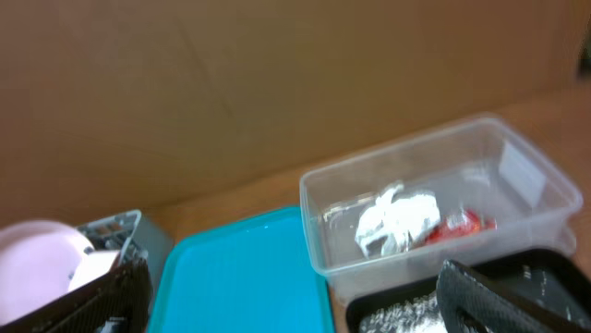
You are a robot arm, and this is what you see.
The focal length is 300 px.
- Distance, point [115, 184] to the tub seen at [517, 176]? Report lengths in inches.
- 30.9 in
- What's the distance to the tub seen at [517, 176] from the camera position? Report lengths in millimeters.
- 428 mm
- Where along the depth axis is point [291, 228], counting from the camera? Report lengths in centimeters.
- 56.1 cm
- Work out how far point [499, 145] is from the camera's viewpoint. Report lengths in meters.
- 0.450 m
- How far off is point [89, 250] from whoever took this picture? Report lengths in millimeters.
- 599 mm
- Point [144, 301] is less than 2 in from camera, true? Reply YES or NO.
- NO
